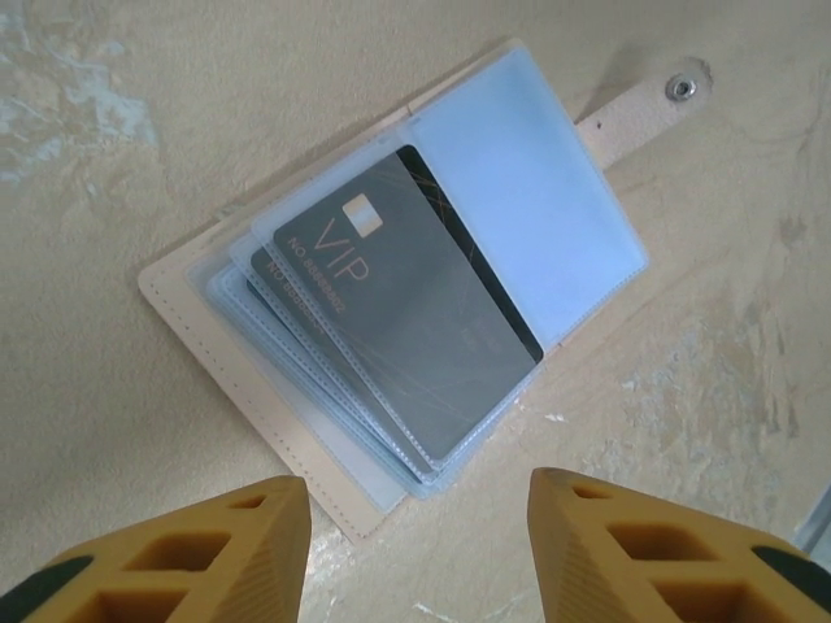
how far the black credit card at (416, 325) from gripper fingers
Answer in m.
0.074 m
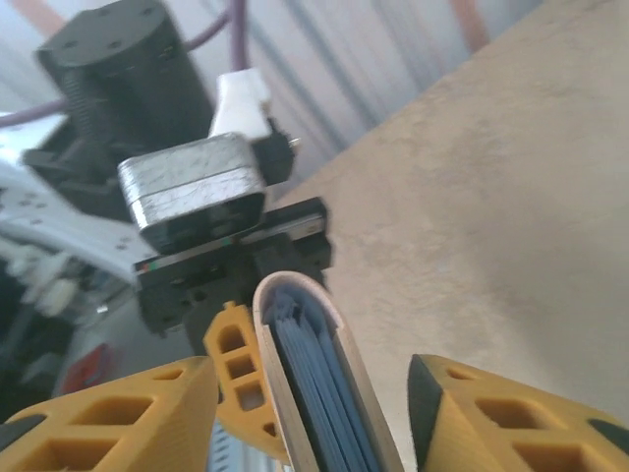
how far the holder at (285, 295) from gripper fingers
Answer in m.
0.023 m
